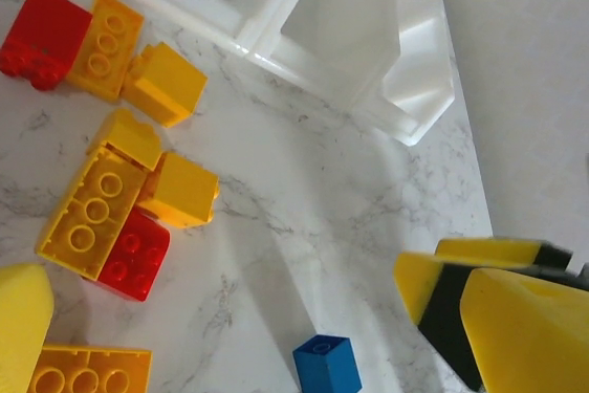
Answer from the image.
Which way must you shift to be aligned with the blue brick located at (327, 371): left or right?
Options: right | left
right
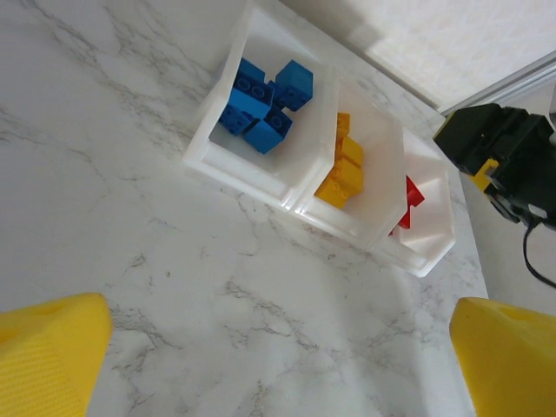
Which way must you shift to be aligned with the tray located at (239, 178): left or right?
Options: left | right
left
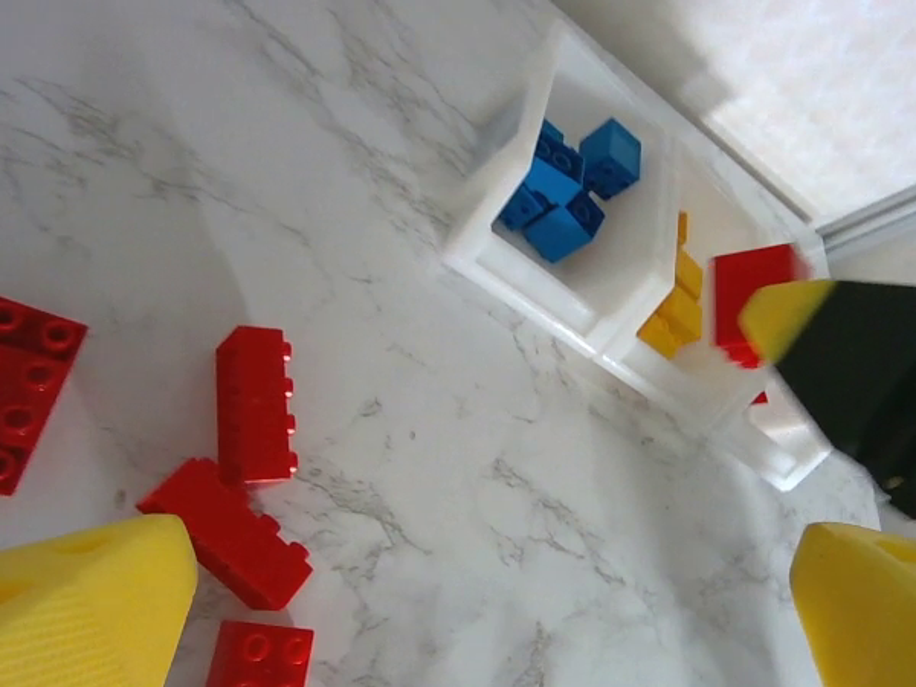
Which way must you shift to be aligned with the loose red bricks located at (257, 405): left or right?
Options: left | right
left
